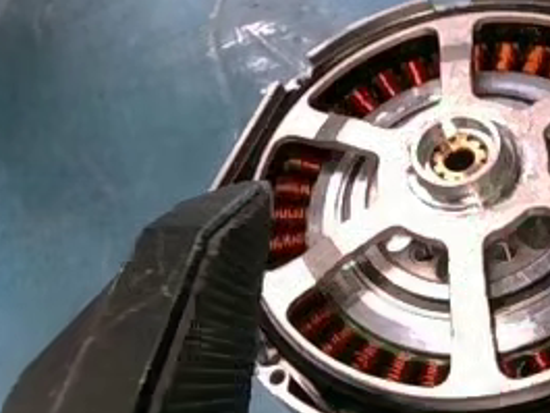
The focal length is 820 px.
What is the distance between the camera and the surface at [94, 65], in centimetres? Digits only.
24.3

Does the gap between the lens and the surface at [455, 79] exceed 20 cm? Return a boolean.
false

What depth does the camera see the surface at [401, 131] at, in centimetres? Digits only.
14.4

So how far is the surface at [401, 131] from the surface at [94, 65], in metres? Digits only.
0.127

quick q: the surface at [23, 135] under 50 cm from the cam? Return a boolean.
true

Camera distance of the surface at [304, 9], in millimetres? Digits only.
226

